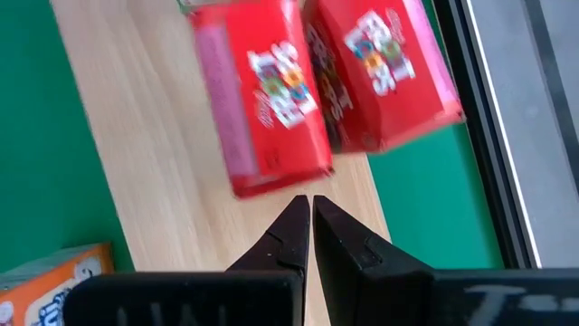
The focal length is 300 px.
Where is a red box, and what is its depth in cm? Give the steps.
Pixel: (250, 40)
Edge pixels: (212, 104), (313, 80)
Span in pixels = √((313 − 212)² + (104 − 80)²) = 104 px
Real span ≈ 3.8 cm
Distance from the camera = focal length × real span ÷ span in pixels = 300 × 3.8 ÷ 104 = 11.0 cm
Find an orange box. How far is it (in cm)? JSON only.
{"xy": [37, 284], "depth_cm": 16.6}
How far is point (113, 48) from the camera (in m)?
0.21
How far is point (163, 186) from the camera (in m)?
0.22
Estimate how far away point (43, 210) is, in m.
0.25
